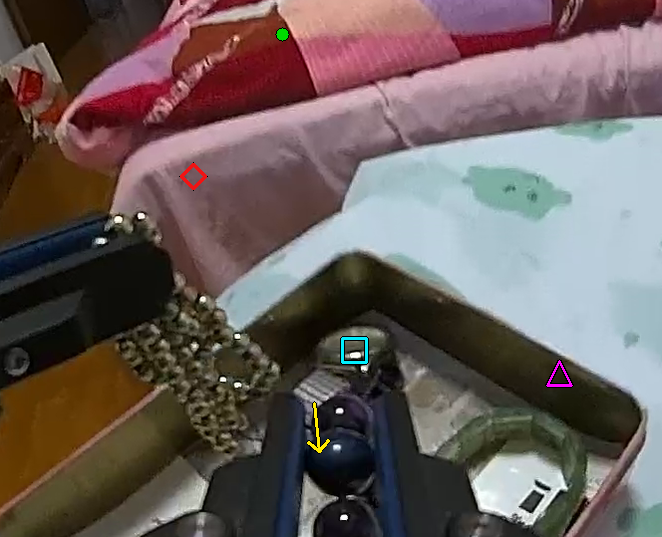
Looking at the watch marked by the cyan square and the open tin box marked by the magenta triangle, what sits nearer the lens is the open tin box.
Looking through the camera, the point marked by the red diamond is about eighty-four centimetres away.
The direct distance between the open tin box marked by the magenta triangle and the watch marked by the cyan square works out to nine centimetres.
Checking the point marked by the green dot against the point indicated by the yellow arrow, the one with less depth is the point indicated by the yellow arrow.
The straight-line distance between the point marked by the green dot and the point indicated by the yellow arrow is eighty-two centimetres.
